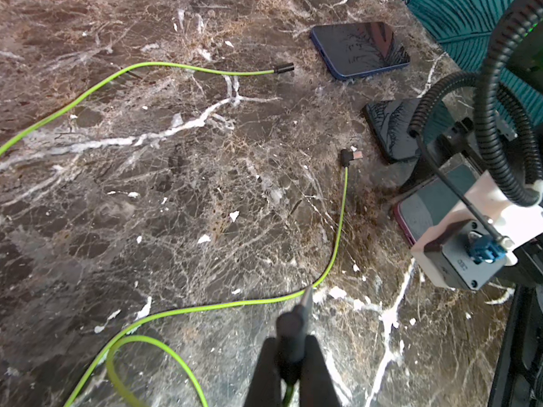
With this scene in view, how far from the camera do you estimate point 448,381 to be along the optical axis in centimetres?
26.7

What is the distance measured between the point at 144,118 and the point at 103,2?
0.354ft

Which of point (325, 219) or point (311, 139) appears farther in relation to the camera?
point (311, 139)

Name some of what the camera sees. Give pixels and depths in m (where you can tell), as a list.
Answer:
- dark earphone plug [293,325]: 0.083 m
- yellow-green earphone cords [341,222]
- blue-rimmed phone [359,50]: 0.369 m
- pink-rimmed phone [427,203]
- angled plug [349,154]: 0.298 m
- dark phone [390,131]: 0.342 m

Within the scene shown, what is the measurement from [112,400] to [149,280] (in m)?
0.06

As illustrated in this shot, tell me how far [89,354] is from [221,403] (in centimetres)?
7.7

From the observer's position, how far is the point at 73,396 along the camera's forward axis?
174 millimetres

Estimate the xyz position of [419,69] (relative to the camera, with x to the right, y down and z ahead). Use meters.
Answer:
(0.215, -0.182, 0.429)

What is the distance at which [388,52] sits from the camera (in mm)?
392

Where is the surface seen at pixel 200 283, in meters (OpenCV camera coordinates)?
(-0.046, 0.048, 0.215)

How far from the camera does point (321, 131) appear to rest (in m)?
0.31

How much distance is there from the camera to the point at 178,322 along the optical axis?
0.20 meters

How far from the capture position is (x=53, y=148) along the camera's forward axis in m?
0.21

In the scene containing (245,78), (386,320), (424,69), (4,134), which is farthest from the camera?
(424,69)

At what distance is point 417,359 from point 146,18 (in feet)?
1.16

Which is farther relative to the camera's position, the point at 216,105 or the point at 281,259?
the point at 216,105

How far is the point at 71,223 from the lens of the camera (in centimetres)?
19.7

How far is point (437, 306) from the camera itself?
29.0cm
